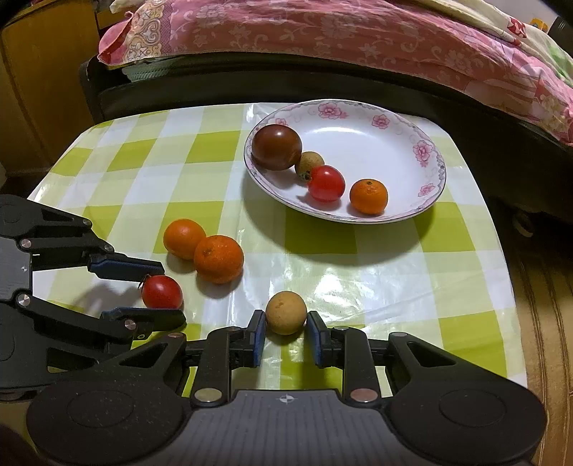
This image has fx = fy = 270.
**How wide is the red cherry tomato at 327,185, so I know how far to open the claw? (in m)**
0.028 m

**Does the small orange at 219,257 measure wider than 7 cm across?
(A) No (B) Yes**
(A)

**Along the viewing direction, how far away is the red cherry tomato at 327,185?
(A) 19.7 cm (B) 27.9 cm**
(A)

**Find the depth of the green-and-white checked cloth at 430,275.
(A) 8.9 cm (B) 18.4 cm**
(B)

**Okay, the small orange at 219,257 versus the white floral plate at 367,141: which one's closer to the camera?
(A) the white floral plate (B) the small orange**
(B)

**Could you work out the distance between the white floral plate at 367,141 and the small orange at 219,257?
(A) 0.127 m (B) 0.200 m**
(B)

